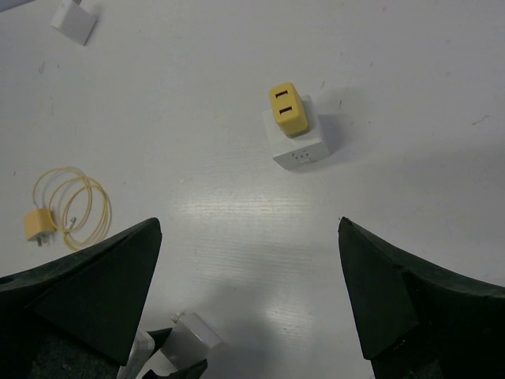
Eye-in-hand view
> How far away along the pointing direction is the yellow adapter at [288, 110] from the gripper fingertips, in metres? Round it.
~0.17 metres
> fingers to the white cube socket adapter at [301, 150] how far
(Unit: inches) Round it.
~8 inches
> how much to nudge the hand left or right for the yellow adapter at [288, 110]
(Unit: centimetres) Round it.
3 centimetres to the right
